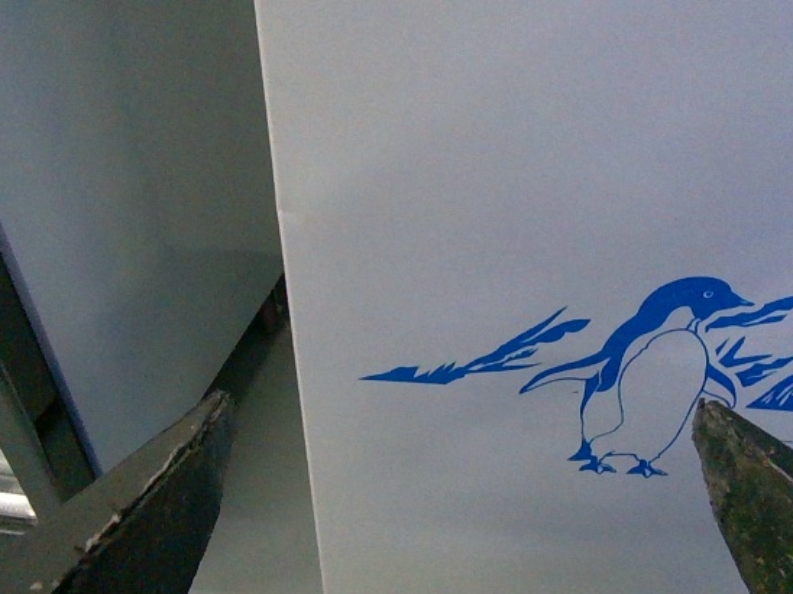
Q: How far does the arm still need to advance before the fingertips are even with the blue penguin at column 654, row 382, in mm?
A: 150
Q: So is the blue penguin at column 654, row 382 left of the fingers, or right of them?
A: right
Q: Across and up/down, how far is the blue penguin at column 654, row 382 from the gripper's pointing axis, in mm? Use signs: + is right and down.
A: (113, 112)
